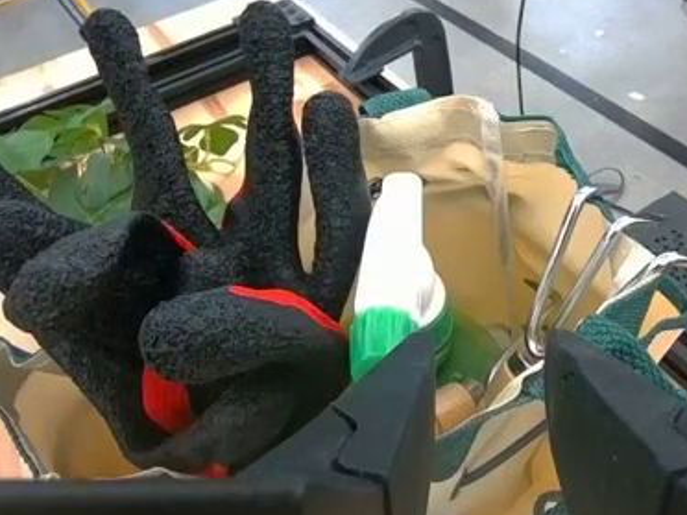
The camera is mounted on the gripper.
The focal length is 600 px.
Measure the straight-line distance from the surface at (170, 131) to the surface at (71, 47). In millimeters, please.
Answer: 2882
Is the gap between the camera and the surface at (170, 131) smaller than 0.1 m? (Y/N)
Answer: N
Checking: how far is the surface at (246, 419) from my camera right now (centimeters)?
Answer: 12.7
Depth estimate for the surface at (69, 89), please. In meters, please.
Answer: 0.550
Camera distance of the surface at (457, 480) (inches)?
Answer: 5.6
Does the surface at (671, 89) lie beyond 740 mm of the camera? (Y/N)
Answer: Y
